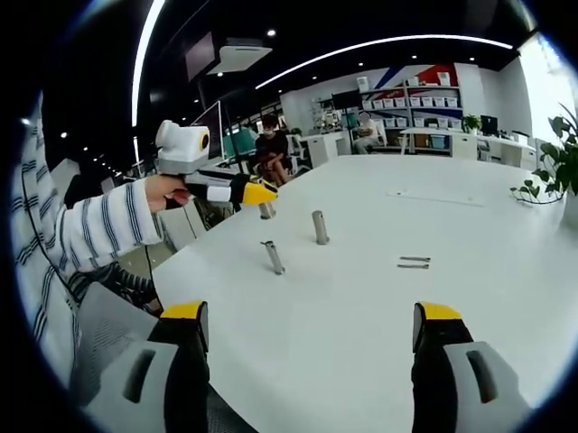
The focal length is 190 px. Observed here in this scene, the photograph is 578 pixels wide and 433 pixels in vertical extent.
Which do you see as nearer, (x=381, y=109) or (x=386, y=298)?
(x=386, y=298)

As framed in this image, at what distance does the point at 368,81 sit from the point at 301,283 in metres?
5.960

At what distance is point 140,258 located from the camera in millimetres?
2176

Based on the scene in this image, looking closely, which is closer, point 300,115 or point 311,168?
point 311,168

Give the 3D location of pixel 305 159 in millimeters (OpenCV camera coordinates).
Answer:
(92, -1247, 3727)

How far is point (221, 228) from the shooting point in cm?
55.2

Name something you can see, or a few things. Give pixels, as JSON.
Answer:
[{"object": "striped sleeve", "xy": [91, 234]}]

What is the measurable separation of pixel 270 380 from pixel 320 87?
6.621 metres

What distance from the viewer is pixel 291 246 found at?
39.1cm

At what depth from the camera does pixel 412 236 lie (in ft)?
1.050

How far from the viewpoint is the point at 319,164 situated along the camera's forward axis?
361.8 centimetres

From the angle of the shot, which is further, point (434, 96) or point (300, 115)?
point (300, 115)

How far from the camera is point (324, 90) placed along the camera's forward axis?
5.000 metres

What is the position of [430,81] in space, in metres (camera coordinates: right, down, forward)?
(3.226, -3.487, 2.970)

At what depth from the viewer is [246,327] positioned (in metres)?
0.230

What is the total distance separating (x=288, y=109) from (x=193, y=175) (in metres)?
6.466

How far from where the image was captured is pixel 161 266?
42.7 centimetres

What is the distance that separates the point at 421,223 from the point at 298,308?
300 mm
